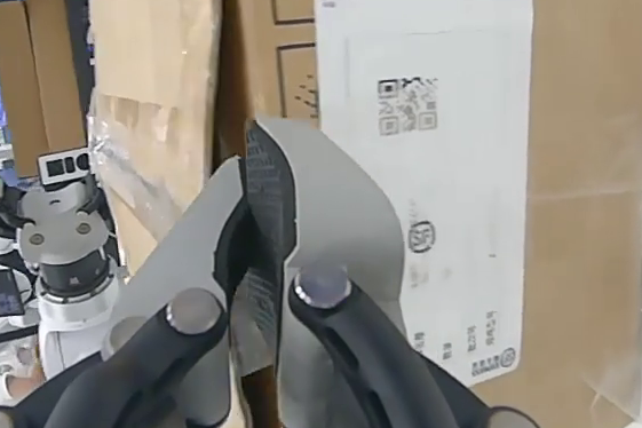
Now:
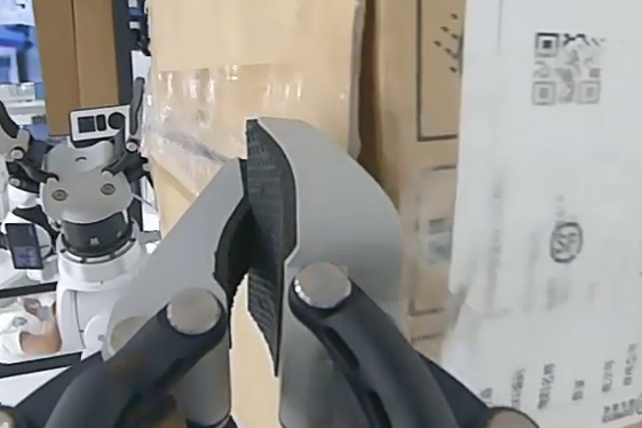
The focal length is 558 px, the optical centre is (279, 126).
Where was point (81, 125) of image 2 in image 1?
[50, 168]
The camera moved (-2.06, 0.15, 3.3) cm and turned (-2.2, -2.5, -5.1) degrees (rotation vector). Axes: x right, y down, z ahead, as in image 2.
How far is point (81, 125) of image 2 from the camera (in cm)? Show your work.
In image 1: (50, 168)
Lens distortion: small
Without the rotation = (50, 168) rotated by (2.2, 2.5, 5.1) degrees = (76, 127)
Disparity in x = 76 - 81 = -5 px, too small to triangulate
Depth ≈ 52.4 cm
